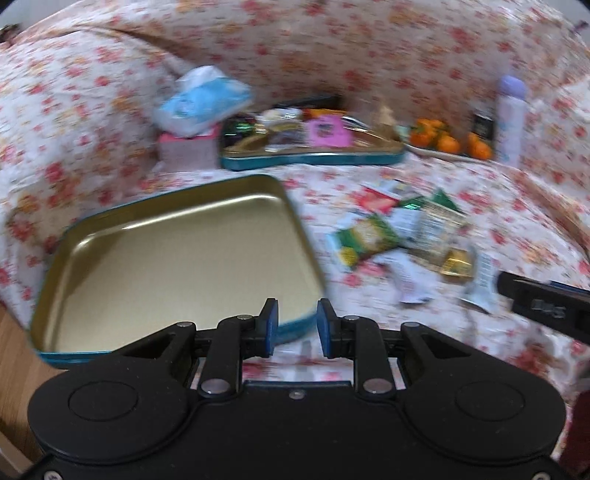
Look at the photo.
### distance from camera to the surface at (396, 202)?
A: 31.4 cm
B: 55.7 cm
A

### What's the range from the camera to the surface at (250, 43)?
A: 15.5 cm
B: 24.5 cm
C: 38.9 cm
C

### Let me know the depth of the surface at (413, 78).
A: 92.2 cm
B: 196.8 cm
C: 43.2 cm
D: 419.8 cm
C

